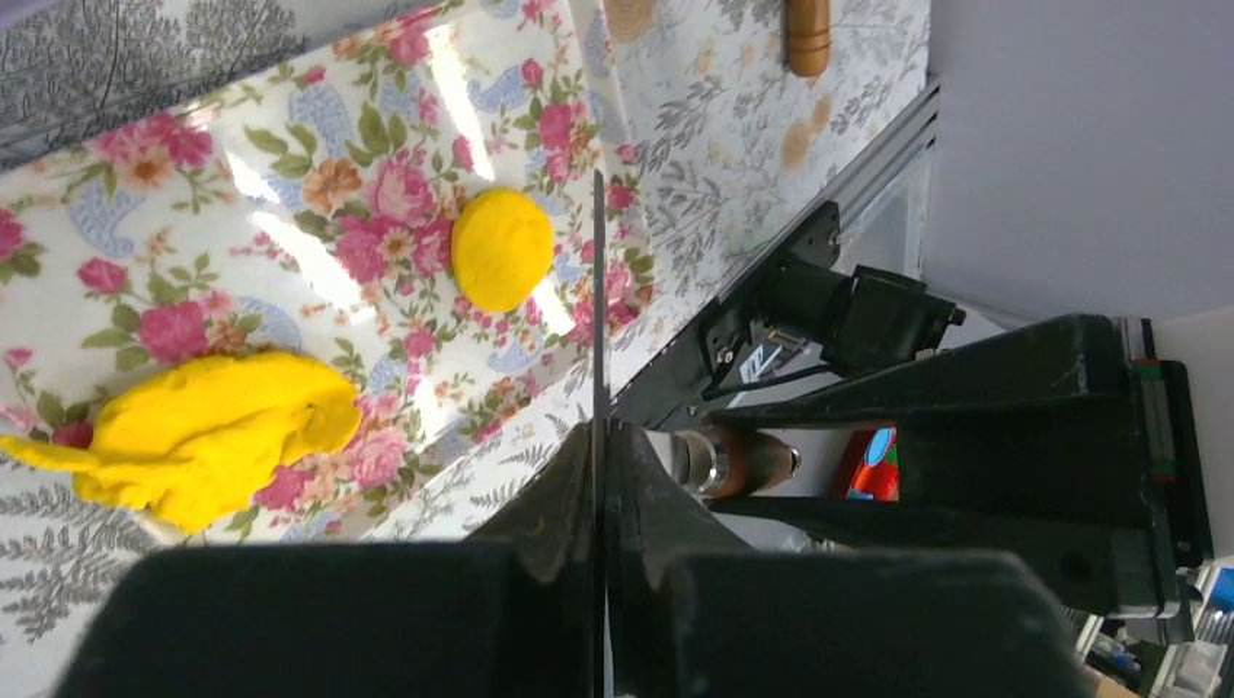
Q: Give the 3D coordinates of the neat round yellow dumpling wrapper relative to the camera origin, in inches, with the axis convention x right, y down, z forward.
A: [-2.4, -2.6, 12.7]
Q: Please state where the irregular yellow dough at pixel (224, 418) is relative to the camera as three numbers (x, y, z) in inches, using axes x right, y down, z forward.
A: [-6.4, 1.0, 10.1]
